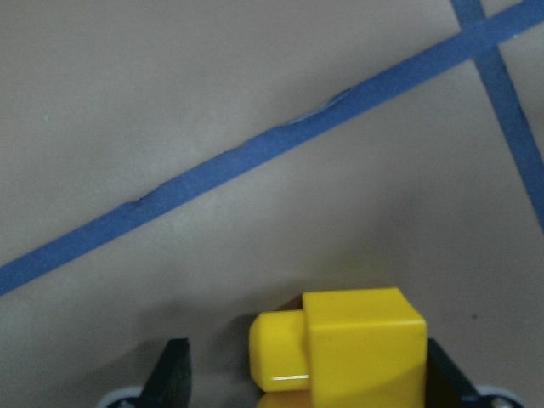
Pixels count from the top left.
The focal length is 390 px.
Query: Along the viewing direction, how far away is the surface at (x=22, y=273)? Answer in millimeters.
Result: 152 mm
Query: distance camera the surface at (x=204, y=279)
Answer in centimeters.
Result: 15.4 cm
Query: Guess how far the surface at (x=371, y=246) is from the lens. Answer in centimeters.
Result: 15.4 cm
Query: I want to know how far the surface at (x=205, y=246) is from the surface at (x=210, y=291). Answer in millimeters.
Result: 18 mm
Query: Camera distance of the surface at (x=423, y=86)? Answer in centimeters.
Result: 14.6 cm
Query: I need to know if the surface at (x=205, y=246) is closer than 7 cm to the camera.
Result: No
